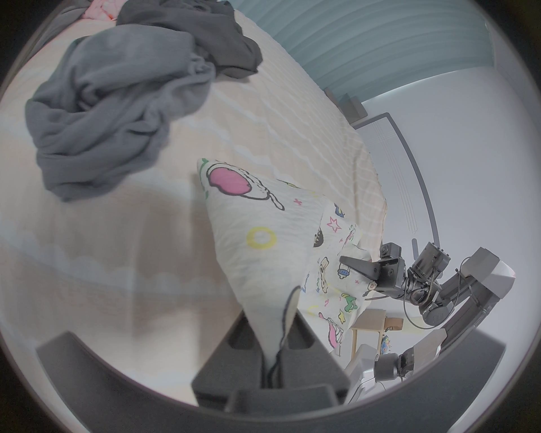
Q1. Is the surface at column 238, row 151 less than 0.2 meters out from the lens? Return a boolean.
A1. true

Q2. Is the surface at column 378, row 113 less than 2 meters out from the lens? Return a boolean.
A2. true

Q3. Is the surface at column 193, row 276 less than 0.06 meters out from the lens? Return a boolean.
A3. false

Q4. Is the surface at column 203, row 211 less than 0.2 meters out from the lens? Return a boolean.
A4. true

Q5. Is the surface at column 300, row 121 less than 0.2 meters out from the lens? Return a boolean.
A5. false

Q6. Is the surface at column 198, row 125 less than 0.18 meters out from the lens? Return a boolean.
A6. true

